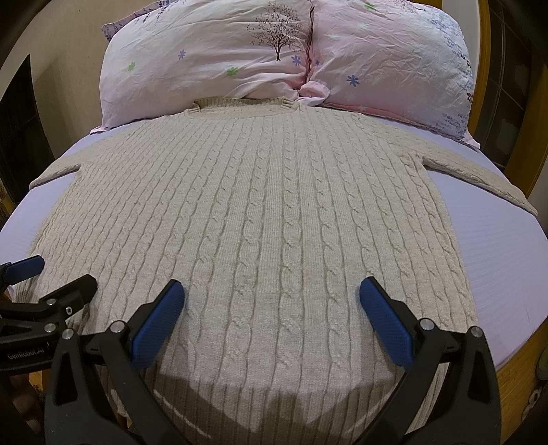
Prompt: Judging by depth only, is point (x=350, y=392) nearer to the viewer than point (x=151, y=125)? Reply YES or NO.
Response: YES.

Prompt: Depth of point (x=335, y=395) from the viewer? Give it in millimeters. Digits only.
Response: 65

Prompt: Which lies at the greater depth: point (x=279, y=262) or point (x=216, y=328)?
Response: point (x=279, y=262)

Prompt: What distance is there between point (x=372, y=98) and point (x=335, y=395)? Give it in millimeters. Digits only.
Response: 458

Prompt: Estimate depth: point (x=372, y=98). Give it in millimeters. Digits only.
Response: 324

Prompt: What's the camera depth reading for point (x=135, y=210)? Give it in millimeters. Digits only.
Response: 145

Prompt: Length of the straight line joining point (x=151, y=125) and point (x=350, y=392)? Give it in millimeters. Digits only.
Response: 436

